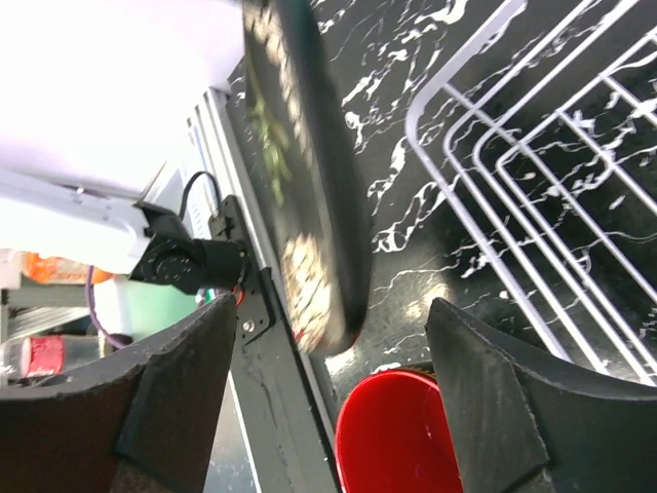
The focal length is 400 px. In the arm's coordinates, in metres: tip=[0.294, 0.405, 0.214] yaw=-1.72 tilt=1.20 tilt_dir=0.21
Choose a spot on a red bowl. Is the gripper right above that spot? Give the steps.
Red bowl: at (395, 442)
Going straight down, the gripper lands at: (512, 313)
Gap right in the picture ≈ -0.069 m
Gap up in the picture ≈ -0.089 m
Picture right, in the arm's axes = (cos(yaw), sin(yaw)) = (cos(-1.72), sin(-1.72)) = (-0.149, -0.989)
Picture up, in the arm's axes = (-sin(yaw), cos(yaw)) = (0.989, -0.149)
Move = gap right × picture right + gap up × picture up = -0.069 × (-0.149, -0.989) + (-0.089) × (0.989, -0.149) = (-0.078, 0.082) m
Target = tip + move = (0.294, 0.405) + (-0.078, 0.082) = (0.216, 0.487) m
Distance to move = √((-0.078)² + 0.082²) = 0.113 m
Lined up (within 0.02 m)? 0.113 ≥ 0.02, so no
